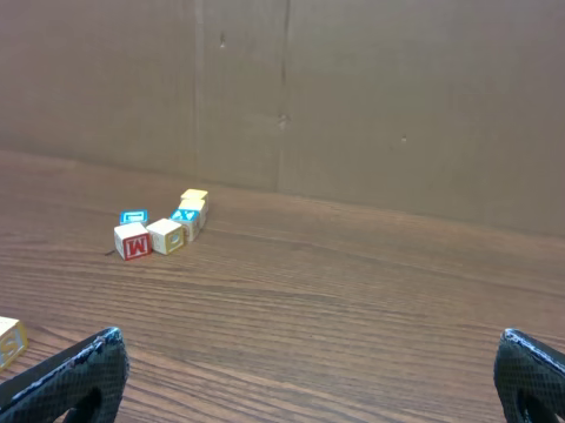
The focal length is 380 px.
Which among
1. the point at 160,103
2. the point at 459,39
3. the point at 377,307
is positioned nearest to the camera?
the point at 377,307

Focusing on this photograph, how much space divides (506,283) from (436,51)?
32.1 centimetres

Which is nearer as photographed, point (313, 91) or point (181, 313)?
point (181, 313)

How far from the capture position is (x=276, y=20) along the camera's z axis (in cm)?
55.0

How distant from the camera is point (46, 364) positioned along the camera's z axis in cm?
7.5

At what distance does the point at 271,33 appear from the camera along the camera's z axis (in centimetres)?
56.0

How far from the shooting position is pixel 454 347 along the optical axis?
34.5 centimetres

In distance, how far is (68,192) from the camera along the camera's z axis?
61.5 cm

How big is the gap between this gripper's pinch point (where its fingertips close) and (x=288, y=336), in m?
0.269

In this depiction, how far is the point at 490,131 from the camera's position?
20.77 inches

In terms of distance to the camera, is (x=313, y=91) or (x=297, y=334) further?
(x=313, y=91)

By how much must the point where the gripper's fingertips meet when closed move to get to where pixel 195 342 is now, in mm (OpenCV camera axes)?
(-82, 81, 248)

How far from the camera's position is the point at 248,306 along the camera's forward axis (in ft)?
1.275

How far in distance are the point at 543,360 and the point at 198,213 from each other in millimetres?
460

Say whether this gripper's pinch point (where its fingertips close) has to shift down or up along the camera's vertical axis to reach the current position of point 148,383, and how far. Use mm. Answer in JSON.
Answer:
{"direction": "down", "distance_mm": 99}

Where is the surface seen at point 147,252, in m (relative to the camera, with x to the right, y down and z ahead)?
(-0.158, 0.048, 0.462)

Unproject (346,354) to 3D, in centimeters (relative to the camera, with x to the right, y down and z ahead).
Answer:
(5.7, 12.6, 33.4)

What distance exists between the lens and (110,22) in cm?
62.2

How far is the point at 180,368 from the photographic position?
12.46 inches

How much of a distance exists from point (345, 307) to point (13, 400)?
352 mm

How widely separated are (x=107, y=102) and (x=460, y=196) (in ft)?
2.006

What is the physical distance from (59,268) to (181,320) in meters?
0.167

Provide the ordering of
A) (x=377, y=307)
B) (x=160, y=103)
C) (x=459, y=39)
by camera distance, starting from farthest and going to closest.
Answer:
(x=160, y=103) → (x=459, y=39) → (x=377, y=307)

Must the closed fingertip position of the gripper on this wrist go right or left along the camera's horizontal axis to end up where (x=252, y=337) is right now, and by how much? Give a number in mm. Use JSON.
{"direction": "left", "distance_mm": 33}

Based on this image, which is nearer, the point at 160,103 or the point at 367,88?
the point at 367,88

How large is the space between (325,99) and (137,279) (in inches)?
14.28

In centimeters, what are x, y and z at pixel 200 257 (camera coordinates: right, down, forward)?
(-9.6, 5.5, 46.3)
